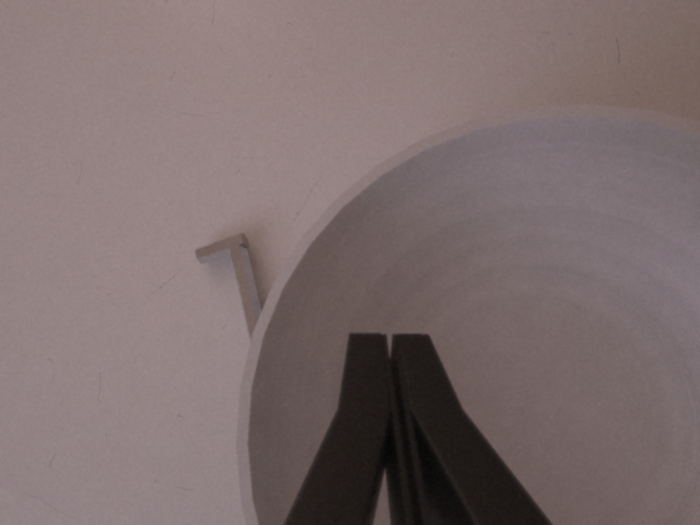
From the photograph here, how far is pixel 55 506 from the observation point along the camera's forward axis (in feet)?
0.526

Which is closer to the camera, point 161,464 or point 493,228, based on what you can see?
point 493,228

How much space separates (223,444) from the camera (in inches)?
6.03

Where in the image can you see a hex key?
[241,271]

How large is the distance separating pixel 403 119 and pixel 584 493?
0.430 feet

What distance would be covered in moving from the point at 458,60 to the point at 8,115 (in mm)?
192

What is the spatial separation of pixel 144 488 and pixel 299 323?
91 mm

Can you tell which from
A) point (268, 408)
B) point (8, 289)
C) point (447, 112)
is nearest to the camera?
point (268, 408)

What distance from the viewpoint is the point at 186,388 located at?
0.159 metres

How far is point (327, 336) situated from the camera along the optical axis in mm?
130

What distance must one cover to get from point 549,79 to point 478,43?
2.8cm

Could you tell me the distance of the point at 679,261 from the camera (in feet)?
0.402

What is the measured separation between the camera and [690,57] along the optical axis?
147mm

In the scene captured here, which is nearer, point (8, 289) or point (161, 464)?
point (161, 464)

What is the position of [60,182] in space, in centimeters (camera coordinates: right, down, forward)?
(-11.9, -3.3, 18.5)

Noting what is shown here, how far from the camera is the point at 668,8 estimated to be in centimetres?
15.1

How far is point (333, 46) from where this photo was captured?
17.3cm

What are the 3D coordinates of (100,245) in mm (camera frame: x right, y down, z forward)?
(-98, -7, 176)

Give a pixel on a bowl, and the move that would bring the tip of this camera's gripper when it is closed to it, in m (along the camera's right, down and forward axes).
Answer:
(511, 308), offset (0.043, -0.004, 0.055)
